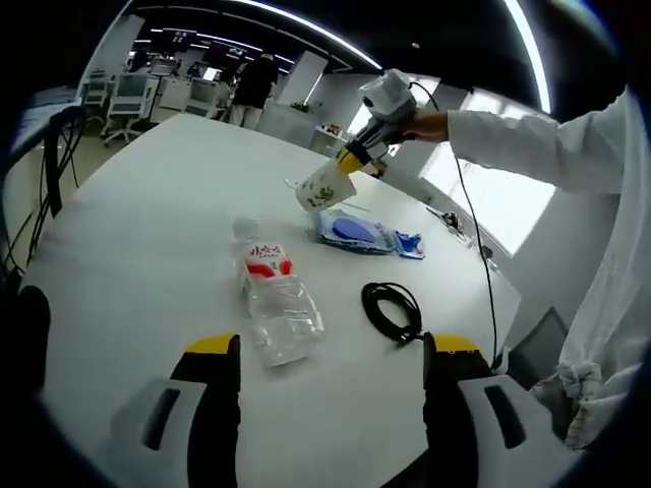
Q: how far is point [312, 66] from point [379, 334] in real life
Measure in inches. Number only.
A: 251.3
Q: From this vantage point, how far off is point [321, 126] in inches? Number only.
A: 135.6
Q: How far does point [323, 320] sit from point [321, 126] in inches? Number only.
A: 152.5
